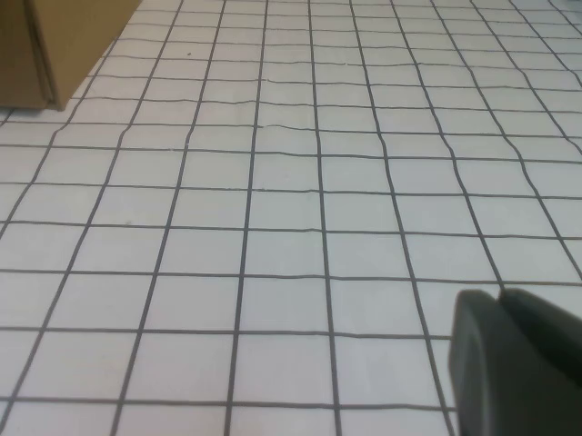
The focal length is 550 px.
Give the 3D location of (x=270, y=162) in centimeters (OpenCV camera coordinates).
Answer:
(-1.0, -4.8, 41.8)

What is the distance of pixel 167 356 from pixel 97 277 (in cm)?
7.2

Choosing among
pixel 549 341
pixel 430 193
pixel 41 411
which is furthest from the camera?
pixel 430 193

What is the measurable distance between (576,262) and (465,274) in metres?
0.078

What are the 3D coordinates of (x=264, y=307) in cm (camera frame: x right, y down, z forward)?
(-1.1, 4.7, 30.8)

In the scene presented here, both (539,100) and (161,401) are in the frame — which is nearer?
(161,401)

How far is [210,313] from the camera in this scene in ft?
0.994

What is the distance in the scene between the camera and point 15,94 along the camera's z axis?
0.434 metres

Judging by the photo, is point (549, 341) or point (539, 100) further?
point (539, 100)

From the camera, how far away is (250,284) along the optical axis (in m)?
0.321

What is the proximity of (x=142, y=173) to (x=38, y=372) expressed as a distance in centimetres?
16.8

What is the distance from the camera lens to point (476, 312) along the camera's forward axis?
0.336 feet

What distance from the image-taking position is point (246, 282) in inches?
12.66

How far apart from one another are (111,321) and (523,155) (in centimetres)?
33.0

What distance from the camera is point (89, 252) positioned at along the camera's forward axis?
0.337 m

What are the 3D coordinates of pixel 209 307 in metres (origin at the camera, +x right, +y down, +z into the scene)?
(-0.041, 0.047, 0.306)

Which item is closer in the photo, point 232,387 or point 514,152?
point 232,387

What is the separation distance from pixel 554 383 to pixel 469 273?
267mm

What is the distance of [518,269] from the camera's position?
0.339 metres

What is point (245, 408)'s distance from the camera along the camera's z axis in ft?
0.858

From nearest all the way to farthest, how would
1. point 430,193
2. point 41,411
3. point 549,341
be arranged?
point 549,341 → point 41,411 → point 430,193

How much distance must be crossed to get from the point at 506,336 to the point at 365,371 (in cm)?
19.5

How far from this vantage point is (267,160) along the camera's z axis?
16.53 inches
